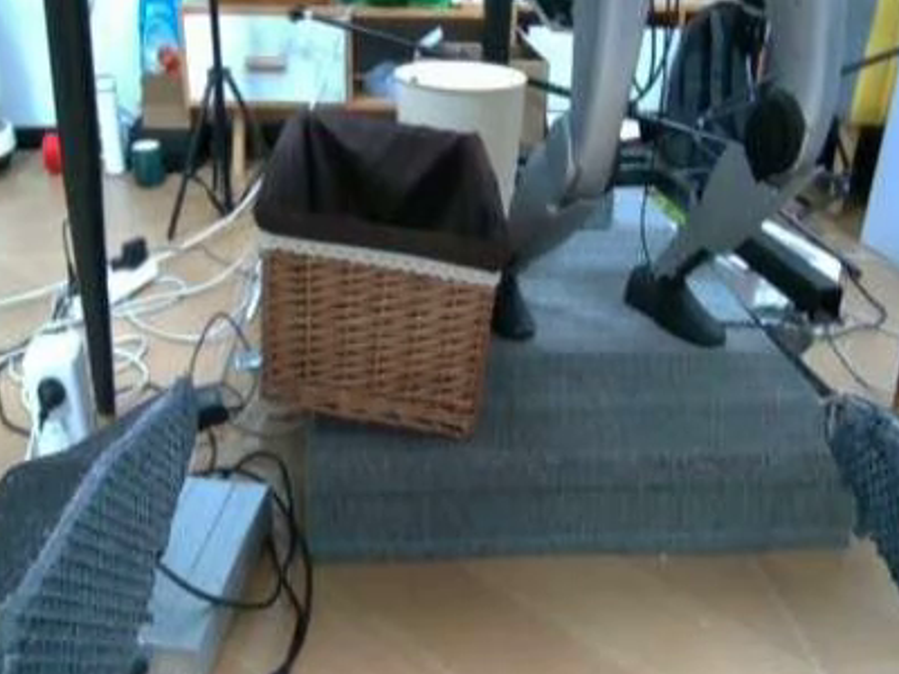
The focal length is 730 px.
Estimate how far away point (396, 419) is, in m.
0.99
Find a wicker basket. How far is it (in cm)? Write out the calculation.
Pixel: (376, 333)
Edge pixels: (263, 318), (485, 355)
Apparent size = sqrt((485 - 263)**2 + (355 - 318)**2) = 225 px
Physical size ~ 29.0 cm
Distance from the camera = focal length * physical size / apparent size = 730 * 29.0 / 225 = 94.1 cm
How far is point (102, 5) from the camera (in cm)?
237.6
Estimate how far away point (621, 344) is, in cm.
122.5
